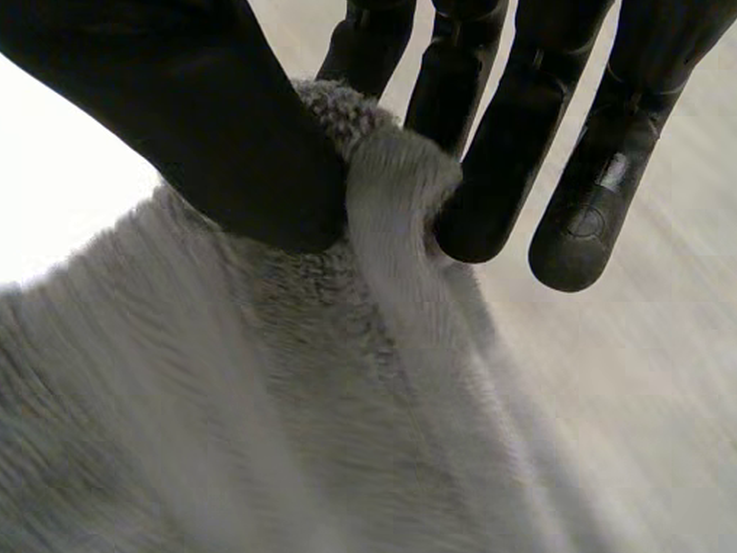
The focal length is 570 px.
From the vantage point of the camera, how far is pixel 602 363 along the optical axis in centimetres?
55.3

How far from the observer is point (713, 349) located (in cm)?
51.8

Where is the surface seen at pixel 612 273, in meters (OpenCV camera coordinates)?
(0.234, -0.003, 0.539)

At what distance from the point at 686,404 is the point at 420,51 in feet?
1.421

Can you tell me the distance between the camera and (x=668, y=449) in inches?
21.33

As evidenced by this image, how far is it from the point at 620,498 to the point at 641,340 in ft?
0.535

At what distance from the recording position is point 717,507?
1.748ft

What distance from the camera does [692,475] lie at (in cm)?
53.7

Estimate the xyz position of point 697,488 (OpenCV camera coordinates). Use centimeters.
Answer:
(31.6, 20.4, 53.5)

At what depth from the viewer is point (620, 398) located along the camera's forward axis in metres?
0.551

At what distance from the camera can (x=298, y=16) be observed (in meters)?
0.615

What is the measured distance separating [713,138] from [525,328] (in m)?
0.243

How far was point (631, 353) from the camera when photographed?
54.3 cm

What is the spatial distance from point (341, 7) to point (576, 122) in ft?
0.892

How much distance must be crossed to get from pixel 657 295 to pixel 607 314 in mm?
49

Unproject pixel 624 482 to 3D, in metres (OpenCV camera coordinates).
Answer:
(0.255, 0.205, 0.558)

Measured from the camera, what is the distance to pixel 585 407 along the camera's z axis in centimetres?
56.4
